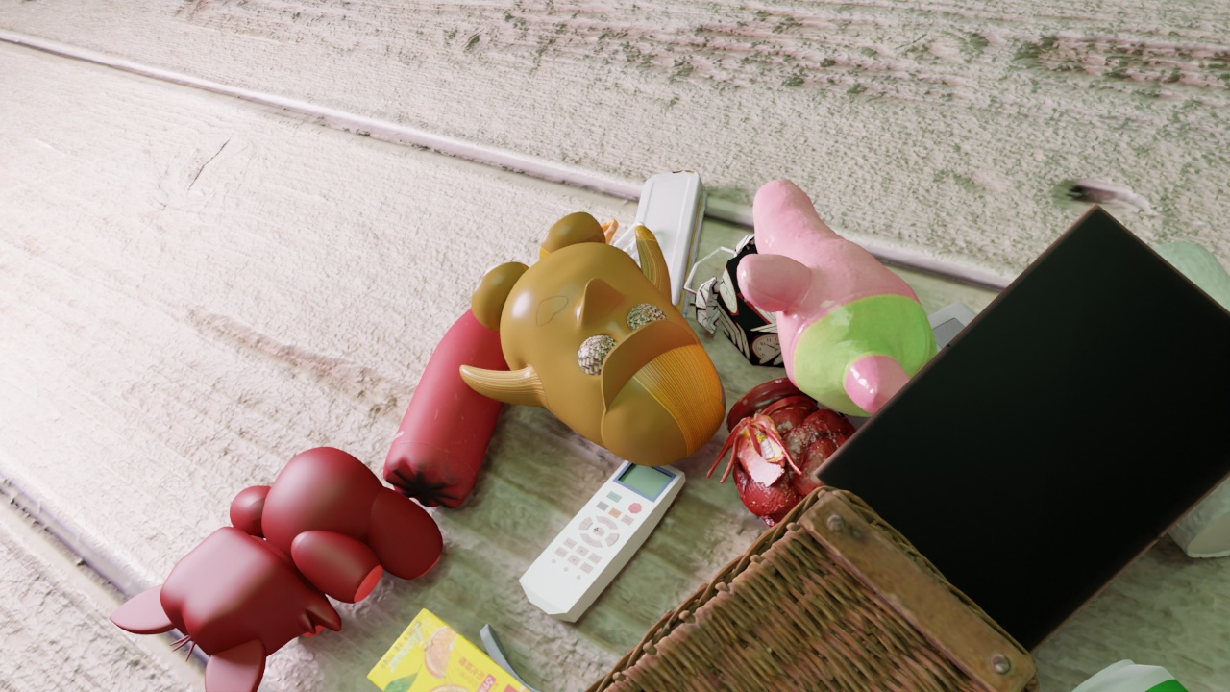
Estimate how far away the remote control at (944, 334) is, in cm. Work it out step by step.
Edge pixels: (848, 420), (964, 303)
Physical size parallel to the image plane ≈ 12.8 cm
Apparent size = sqrt((964 - 848)^2 + (420 - 303)^2) = 165 px
Focal length ≈ 880 px
Distance from the camera = focal length * physical size / apparent size = 880 * 12.8 / 165 = 68.3 cm
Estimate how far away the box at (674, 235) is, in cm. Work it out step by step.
Edge pixels: (696, 172), (673, 303)
Physical size parallel to the image plane ≈ 12.6 cm
Apparent size = sqrt((696 - 673)^2 + (303 - 172)^2) = 133 px
Distance from the camera = focal length * physical size / apparent size = 880 * 12.6 / 133 = 83.4 cm
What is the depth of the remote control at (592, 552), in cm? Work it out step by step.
Edge pixels: (671, 466), (543, 612)
Physical size parallel to the image plane ≈ 14.4 cm
Apparent size = sqrt((671 - 543)^2 + (612 - 466)^2) = 194 px
Distance from the camera = focal length * physical size / apparent size = 880 * 14.4 / 194 = 65.3 cm
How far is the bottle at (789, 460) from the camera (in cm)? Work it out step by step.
Edge pixels: (816, 401), (745, 507)
Physical size parallel to the image plane ≈ 8.9 cm
Apparent size = sqrt((816 - 745)^2 + (507 - 401)^2) = 128 px
Distance from the camera = focal length * physical size / apparent size = 880 * 8.9 / 128 = 61.2 cm
